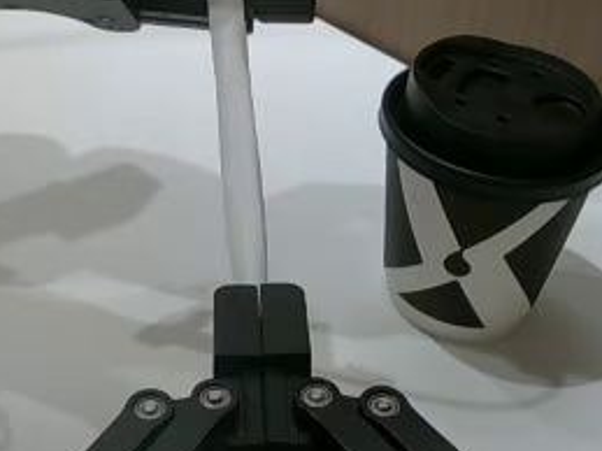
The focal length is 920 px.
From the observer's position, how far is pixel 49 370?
1.218 ft

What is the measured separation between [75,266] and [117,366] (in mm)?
63

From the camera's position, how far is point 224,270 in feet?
1.39

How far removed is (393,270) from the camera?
1.315 ft

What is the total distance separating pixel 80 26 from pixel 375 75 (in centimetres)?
19.5

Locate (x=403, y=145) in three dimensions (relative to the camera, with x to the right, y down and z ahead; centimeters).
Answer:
(3.7, -3.1, 34.6)

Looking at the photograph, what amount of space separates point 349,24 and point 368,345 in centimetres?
27.6

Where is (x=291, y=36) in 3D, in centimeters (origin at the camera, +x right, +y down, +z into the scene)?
(-0.6, -12.5, 59.6)

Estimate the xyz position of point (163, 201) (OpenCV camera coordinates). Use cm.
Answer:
(-6.9, -1.3, 45.6)

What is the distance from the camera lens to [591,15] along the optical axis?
476 mm

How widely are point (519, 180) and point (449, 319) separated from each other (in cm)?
8.3

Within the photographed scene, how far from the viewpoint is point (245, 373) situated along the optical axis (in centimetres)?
16.1

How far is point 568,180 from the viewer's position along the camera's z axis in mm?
334

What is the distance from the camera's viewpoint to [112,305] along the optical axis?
1.313 feet

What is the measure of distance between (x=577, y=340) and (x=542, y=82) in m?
0.12

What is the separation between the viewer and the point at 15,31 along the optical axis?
1.881 feet

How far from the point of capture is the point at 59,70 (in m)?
0.54
